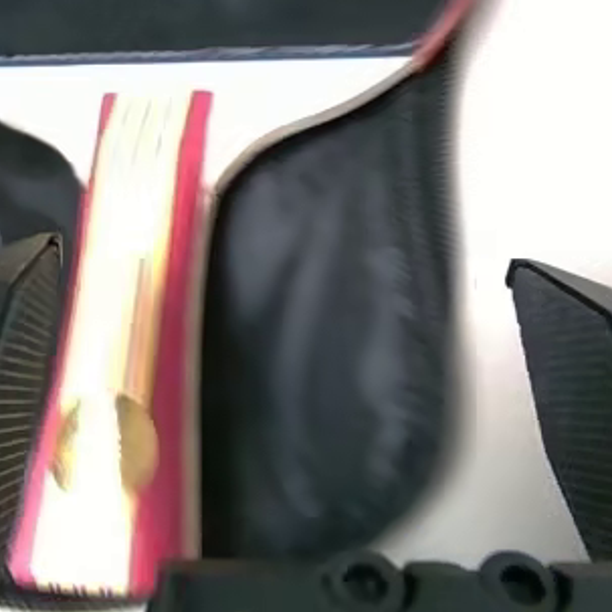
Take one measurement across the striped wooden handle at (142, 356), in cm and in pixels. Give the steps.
Actual size ≈ 10.4 cm
Endpoints: (94, 595), (196, 93)
Apparent size = √((196 - 94)² + (595 - 93)²) = 512 px
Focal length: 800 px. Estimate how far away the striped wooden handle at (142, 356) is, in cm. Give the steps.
Depth = focal length · actual size / apparent size = 800 · 10.4 / 512 = 16.2 cm
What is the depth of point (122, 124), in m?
0.174
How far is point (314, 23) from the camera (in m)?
0.180
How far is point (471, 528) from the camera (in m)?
0.162
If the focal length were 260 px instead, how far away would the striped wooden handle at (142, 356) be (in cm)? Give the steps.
Depth = focal length · actual size / apparent size = 260 · 10.4 / 512 = 5.3 cm
